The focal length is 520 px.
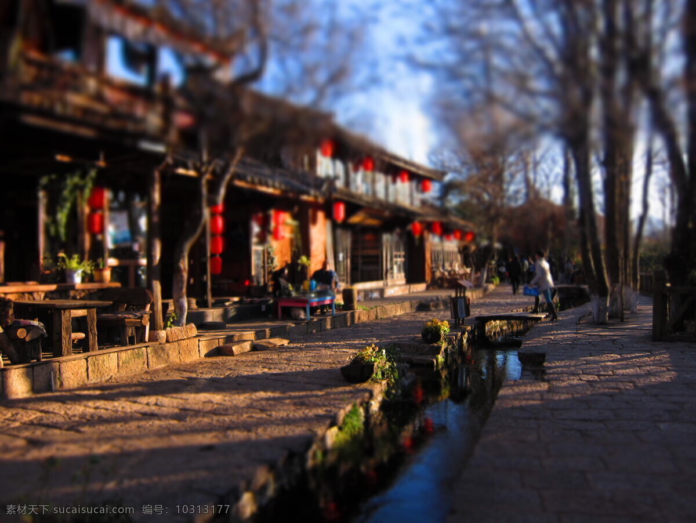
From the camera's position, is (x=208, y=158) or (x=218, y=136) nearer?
(x=218, y=136)

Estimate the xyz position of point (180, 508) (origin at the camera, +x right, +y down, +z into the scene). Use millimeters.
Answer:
(-955, 1404, 2938)

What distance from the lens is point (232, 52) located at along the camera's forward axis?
3715 millimetres

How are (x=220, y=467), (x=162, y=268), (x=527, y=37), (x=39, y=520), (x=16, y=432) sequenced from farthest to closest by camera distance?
(x=162, y=268)
(x=16, y=432)
(x=220, y=467)
(x=39, y=520)
(x=527, y=37)

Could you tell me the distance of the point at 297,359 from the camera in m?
7.77

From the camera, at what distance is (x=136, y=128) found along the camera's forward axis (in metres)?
4.50

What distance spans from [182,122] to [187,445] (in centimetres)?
243

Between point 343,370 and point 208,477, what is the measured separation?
118 inches

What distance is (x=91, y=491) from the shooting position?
3.14 m

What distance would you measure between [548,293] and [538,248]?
1312mm

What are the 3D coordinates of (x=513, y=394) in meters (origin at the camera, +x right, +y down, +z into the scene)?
(1.82, 1.46, 5.67)

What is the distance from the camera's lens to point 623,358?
739 cm

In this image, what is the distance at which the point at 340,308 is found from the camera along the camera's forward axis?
13.9 meters

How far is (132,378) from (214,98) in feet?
13.6

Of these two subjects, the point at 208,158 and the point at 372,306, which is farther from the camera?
the point at 372,306

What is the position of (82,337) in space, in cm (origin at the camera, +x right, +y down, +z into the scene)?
(-361, 103, 702)

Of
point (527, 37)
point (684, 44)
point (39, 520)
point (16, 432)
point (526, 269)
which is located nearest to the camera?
point (684, 44)

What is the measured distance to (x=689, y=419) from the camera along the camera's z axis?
15.1ft

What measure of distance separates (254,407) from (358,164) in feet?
41.4

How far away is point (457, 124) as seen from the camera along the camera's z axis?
1.96m

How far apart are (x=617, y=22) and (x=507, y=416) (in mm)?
4081

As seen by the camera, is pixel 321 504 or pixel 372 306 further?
pixel 372 306

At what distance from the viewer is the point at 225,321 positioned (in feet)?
37.5
